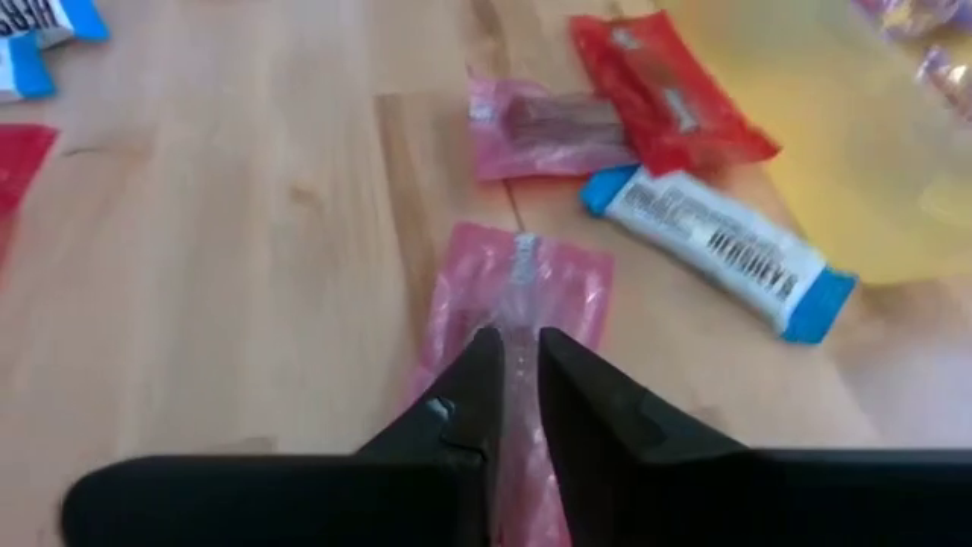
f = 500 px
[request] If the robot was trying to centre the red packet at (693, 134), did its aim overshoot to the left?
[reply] yes
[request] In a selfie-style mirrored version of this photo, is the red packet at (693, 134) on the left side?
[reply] yes
